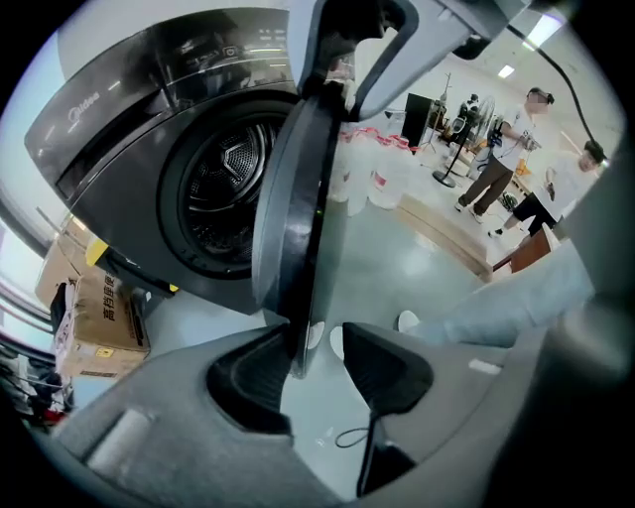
depth to the surface at 381,252 - 80 cm
sensor-to-surface at 345,270 distance - 74 cm
the surface at 434,158 z-depth - 215 cm
3D distance between the surface at 345,270 and the surface at 447,308 - 61 cm
the surface at 336,359 depth value - 52 cm
depth to the surface at 206,328 - 58 cm
distance from camera to the surface at 398,266 - 75 cm
